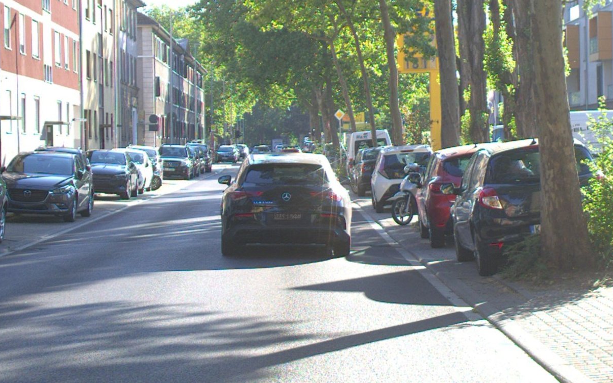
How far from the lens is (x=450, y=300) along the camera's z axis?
1750cm

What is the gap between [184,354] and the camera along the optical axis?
12469mm

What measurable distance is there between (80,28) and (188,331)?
60069 millimetres

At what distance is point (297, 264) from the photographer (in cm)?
2257

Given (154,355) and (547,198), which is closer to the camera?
(154,355)

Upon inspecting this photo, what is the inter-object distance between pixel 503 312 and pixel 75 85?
56421mm

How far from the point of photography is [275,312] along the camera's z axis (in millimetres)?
15800

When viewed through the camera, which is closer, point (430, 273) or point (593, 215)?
point (593, 215)

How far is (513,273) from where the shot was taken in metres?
19.6

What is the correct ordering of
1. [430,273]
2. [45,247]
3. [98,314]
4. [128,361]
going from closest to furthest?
[128,361] → [98,314] → [430,273] → [45,247]

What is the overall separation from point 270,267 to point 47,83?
42230mm

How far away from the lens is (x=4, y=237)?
30908 millimetres

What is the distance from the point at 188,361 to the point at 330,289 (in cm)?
659

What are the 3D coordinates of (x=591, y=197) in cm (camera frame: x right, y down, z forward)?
(297, 6, 1819)

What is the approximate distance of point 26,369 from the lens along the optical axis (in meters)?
11.7

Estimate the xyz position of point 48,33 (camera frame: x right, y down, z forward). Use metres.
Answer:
(-9.36, -5.68, 63.21)

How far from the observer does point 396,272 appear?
21.2 metres

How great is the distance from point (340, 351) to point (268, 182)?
10371mm

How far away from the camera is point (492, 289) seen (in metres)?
18.3

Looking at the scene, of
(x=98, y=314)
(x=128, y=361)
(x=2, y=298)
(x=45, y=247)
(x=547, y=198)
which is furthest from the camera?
(x=45, y=247)

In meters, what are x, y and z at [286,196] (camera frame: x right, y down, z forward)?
(-0.26, 0.06, 23.04)

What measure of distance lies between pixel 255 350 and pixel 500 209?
744cm
